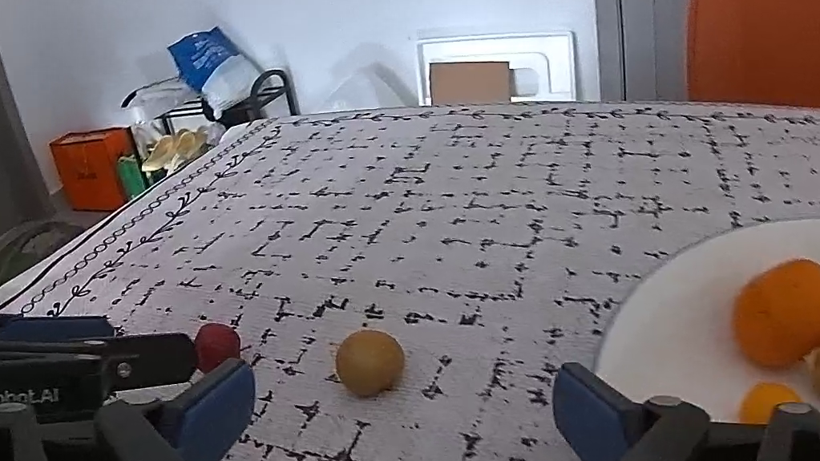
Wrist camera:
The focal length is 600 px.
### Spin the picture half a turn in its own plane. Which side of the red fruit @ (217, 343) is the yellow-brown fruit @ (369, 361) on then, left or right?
left

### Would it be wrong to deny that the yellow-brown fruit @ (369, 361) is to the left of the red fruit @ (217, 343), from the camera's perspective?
no

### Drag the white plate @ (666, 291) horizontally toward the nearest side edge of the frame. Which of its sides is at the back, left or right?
left

